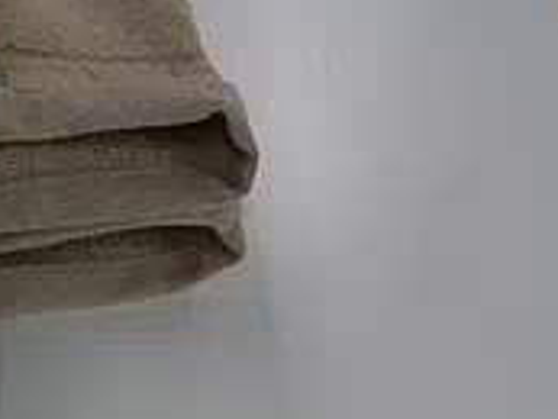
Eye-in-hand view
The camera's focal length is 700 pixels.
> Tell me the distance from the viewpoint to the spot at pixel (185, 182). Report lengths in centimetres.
23.2 centimetres.
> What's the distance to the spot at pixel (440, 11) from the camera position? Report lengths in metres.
0.393 metres.
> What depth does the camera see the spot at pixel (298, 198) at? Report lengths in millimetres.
280 millimetres.
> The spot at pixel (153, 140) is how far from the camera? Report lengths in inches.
9.0 inches.
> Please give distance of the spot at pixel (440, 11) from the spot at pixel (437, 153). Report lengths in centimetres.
10.2 centimetres.
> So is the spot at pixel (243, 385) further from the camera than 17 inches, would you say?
No.
